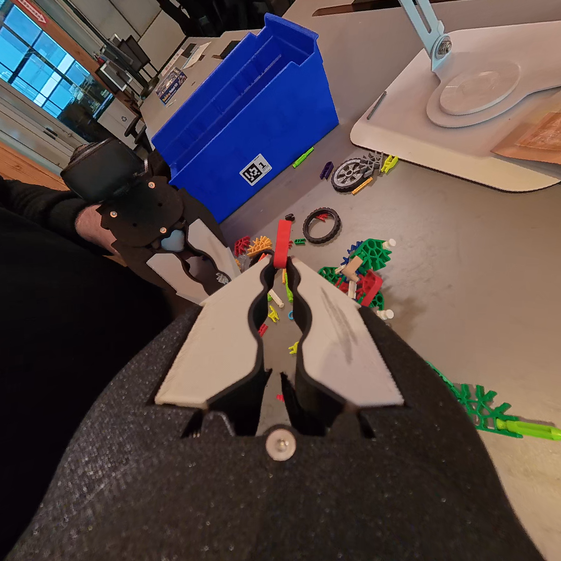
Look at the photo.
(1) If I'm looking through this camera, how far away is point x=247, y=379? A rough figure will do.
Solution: 7 centimetres
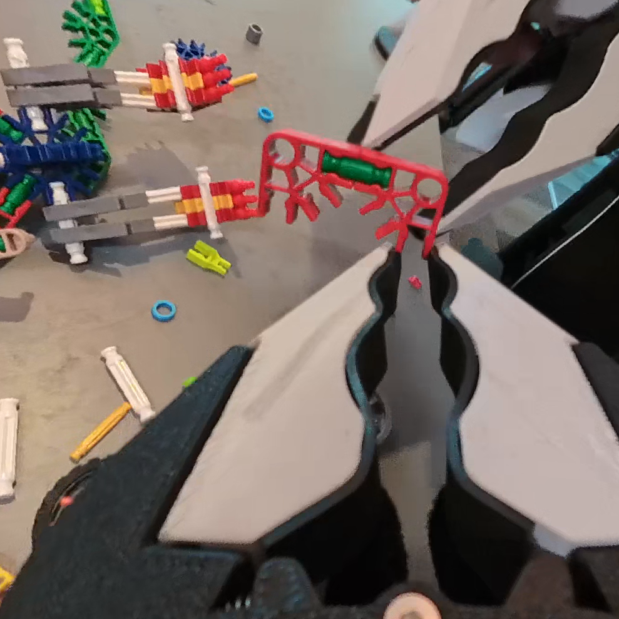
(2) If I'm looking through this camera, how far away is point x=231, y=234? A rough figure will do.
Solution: 28 centimetres
